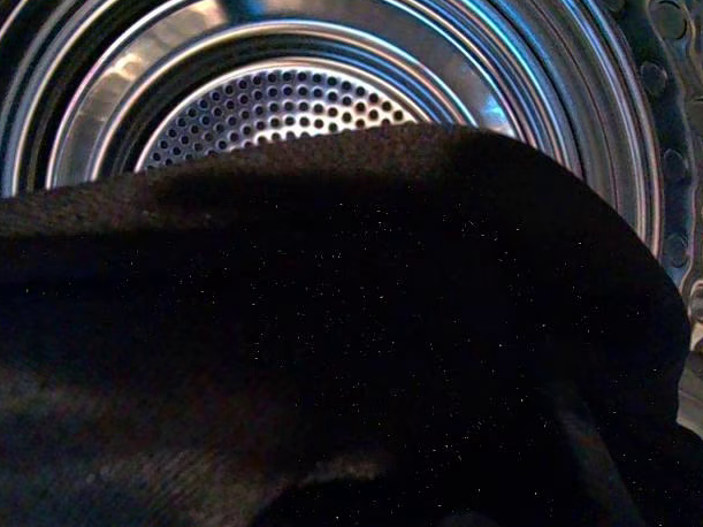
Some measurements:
<question>Distance of the spot at pixel (x=372, y=175) from camera < 20 centimetres?
[A] Yes
[B] No</question>
<answer>A</answer>
<question>Give me the range from the camera to the perforated drum wall located at (x=283, y=107).
[A] 28.0 centimetres
[B] 42.1 centimetres
[C] 18.6 centimetres</question>
<answer>B</answer>
<question>between the spot at pixel (x=268, y=159) and the spot at pixel (x=562, y=127) which is further from camera
[A] the spot at pixel (x=562, y=127)
[B] the spot at pixel (x=268, y=159)</question>
<answer>A</answer>
<question>Tell me the distance between the spot at pixel (x=372, y=175) and the perforated drum wall located at (x=283, y=107).
[A] 76.0 centimetres
[B] 18.6 centimetres
[C] 153.6 centimetres
[D] 37.6 centimetres</question>
<answer>D</answer>
<question>What's the camera depth reading for the spot at pixel (x=319, y=43)?
[A] 82.6 centimetres
[B] 40.0 centimetres</question>
<answer>B</answer>
